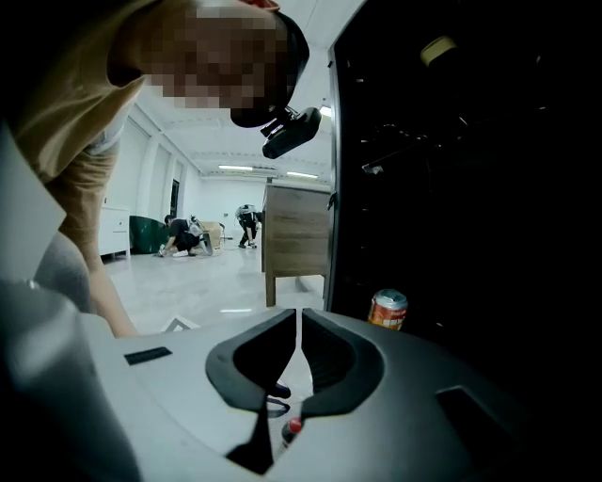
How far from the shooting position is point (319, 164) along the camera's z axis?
15.405 feet

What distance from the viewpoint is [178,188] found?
139.61 inches

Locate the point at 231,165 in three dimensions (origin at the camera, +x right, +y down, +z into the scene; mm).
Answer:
(-2394, -2473, 4212)

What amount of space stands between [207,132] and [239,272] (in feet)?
11.906

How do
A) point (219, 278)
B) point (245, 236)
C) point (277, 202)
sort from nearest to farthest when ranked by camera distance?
point (277, 202) → point (219, 278) → point (245, 236)

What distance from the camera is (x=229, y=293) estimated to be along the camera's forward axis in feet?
3.126

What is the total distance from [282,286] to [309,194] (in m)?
0.764

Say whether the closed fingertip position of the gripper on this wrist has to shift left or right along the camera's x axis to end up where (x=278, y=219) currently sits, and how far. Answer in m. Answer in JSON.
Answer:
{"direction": "left", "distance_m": 0.126}

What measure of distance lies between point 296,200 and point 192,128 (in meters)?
3.608

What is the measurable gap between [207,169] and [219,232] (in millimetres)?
2982

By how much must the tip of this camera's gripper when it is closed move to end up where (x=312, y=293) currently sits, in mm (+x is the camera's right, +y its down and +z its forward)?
(82, 360, 920)

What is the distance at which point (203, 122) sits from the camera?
221.0 cm

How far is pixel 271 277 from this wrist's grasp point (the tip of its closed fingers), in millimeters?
723

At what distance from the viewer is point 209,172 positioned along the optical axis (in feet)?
15.333

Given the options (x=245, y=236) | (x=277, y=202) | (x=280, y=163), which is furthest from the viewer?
(x=280, y=163)

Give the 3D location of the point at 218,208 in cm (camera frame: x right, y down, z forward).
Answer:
(-323.4, -114.9, 495.4)

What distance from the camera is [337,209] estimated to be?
0.225m

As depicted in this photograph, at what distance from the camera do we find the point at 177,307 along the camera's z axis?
0.646 meters

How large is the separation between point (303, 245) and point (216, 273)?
1093mm

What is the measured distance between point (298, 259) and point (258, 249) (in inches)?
96.67

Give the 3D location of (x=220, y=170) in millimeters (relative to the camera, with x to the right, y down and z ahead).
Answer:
(-3133, -2575, 4692)

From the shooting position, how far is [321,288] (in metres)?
1.112

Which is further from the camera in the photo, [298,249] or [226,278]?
[226,278]

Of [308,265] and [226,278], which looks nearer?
[308,265]

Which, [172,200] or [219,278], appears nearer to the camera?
[219,278]

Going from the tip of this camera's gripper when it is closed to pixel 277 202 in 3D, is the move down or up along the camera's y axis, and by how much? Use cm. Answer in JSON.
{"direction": "up", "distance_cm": 25.2}

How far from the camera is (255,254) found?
2.516 meters
